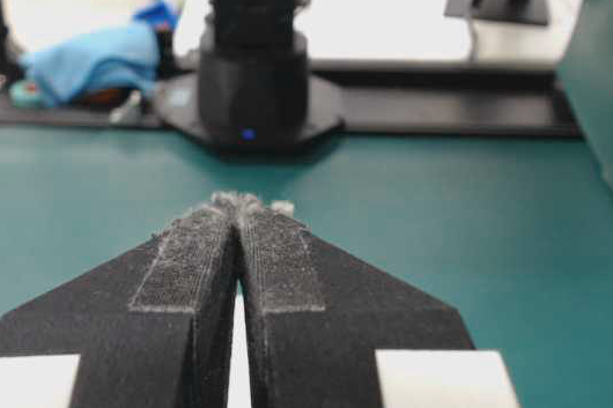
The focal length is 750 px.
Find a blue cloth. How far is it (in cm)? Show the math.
Pixel: (116, 57)
Opposite edges: (25, 71), (159, 57)
Apparent size = sqrt((159 - 25)**2 + (71 - 57)**2) = 135 px
Actual size ~ 16.3 cm
Distance from the camera = focal length * actual size / apparent size = 750 * 16.3 / 135 = 90.6 cm
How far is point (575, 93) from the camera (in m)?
0.854
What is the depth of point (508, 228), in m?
0.694
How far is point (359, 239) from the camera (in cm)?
67.1
